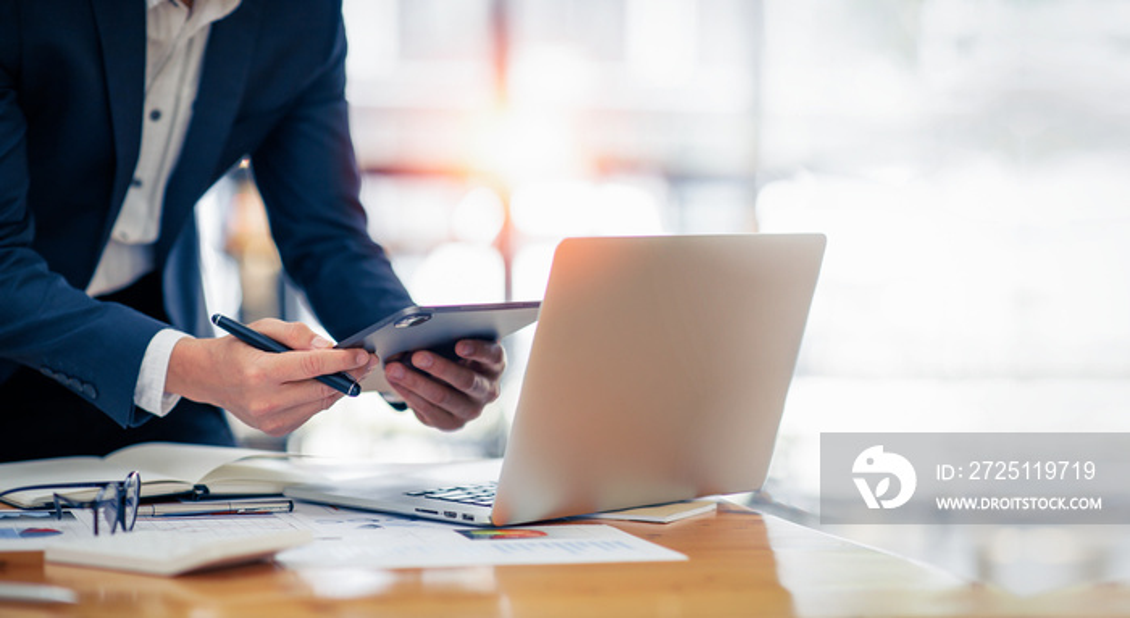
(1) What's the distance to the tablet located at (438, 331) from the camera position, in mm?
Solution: 1260 mm or so.
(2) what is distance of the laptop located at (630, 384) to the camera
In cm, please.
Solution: That's 123.1 cm.
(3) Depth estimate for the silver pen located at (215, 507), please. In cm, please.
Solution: Around 125.5 cm.
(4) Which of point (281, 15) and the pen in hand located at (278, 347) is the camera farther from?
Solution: I think point (281, 15).
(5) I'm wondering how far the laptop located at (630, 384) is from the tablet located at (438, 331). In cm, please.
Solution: I get 16.3 cm.
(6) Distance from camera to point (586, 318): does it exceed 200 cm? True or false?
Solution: false
